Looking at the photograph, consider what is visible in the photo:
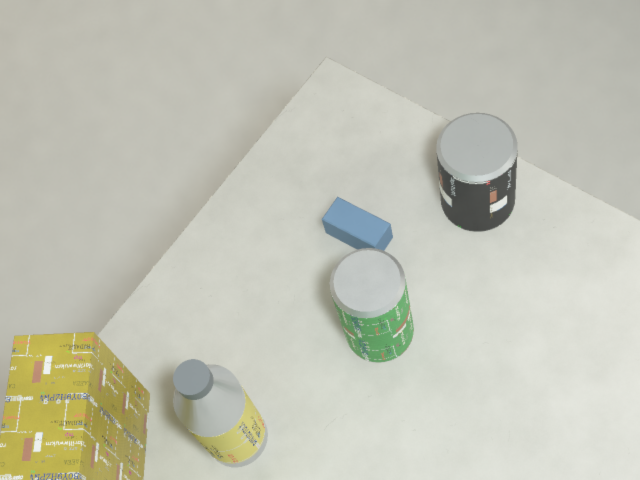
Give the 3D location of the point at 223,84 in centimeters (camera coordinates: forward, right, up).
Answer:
(218.9, -19.9, 32.1)

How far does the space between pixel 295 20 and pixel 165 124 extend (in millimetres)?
355

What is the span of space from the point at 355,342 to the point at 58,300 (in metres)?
1.174

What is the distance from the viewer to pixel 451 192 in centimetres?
99.9

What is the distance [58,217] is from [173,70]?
1.293 ft

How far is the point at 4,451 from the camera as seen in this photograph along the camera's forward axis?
2.774 feet

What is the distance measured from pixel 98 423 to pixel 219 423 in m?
0.101

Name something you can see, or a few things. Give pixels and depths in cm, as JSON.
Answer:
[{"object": "bottle", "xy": [219, 413], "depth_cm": 87.0}]

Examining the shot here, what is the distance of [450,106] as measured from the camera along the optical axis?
6.849 ft

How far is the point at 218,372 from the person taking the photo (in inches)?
34.56

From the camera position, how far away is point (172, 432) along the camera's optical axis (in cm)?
100.9

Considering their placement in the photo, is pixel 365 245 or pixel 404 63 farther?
pixel 404 63

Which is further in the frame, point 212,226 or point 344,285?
point 212,226

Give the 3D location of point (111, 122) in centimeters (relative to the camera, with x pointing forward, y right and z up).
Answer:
(218.7, -43.0, 24.2)

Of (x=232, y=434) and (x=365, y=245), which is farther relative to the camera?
(x=365, y=245)

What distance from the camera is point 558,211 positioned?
1.053 meters

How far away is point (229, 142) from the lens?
212.4 cm

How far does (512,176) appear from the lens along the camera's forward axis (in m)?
0.987
